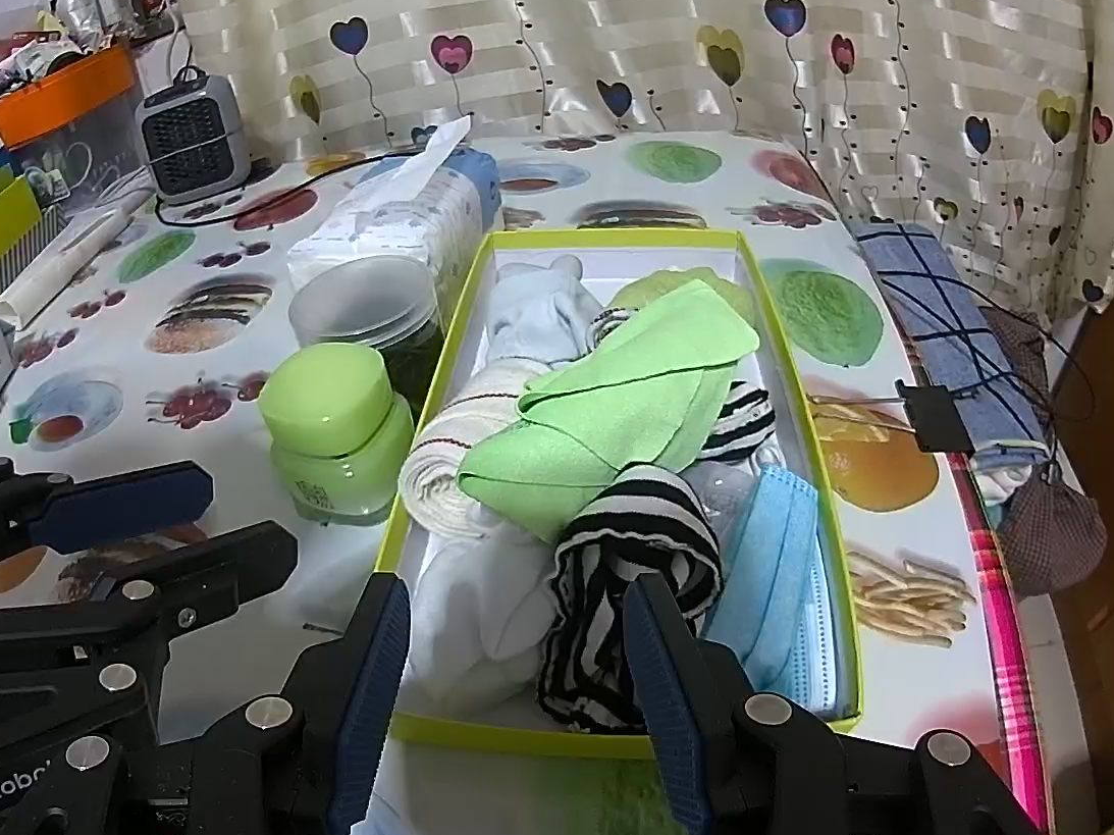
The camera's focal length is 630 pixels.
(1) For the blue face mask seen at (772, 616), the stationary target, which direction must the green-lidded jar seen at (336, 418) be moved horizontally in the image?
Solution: right
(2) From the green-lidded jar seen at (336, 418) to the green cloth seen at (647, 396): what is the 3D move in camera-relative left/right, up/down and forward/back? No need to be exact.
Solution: right: 10 centimeters, up: 1 centimeter, back: 4 centimeters
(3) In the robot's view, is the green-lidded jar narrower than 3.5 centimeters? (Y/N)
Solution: N
